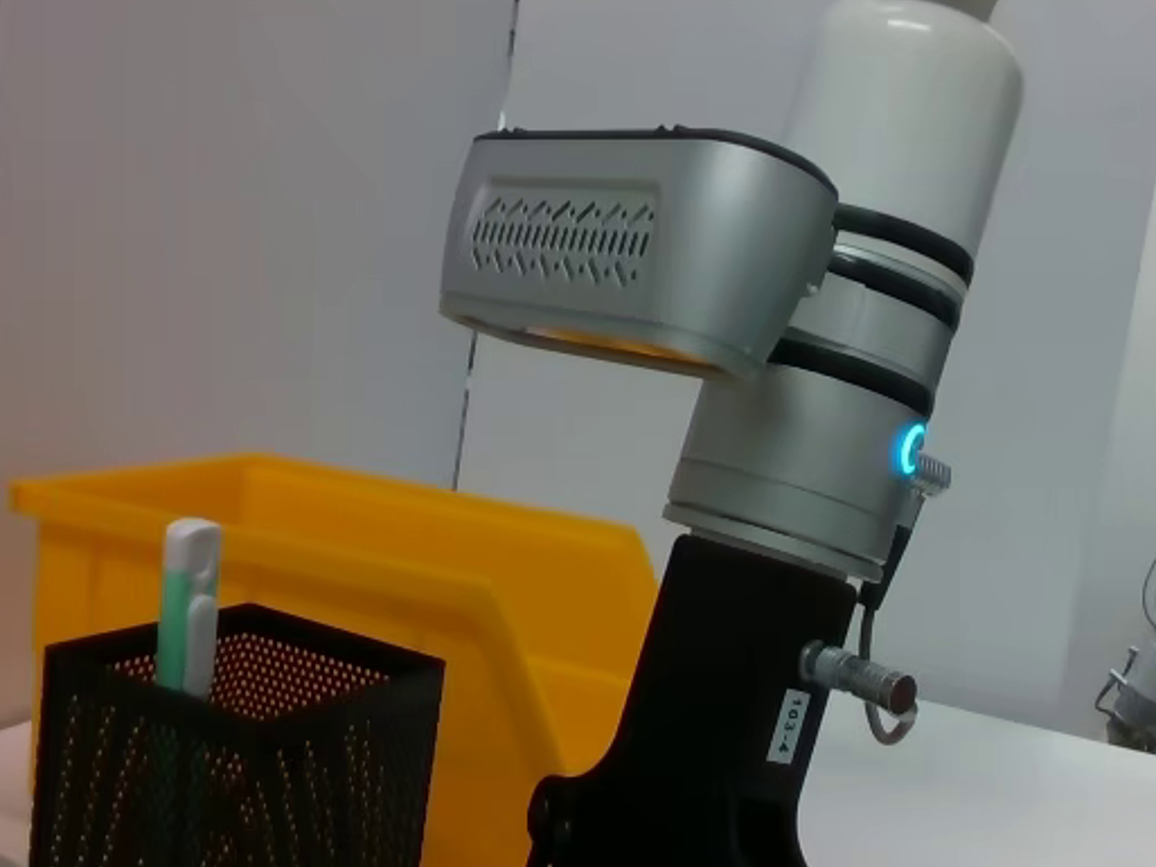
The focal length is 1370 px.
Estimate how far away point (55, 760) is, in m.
0.339
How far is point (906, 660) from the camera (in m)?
0.829
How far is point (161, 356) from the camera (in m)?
0.619
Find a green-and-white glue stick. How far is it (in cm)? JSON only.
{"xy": [188, 600], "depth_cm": 36.6}
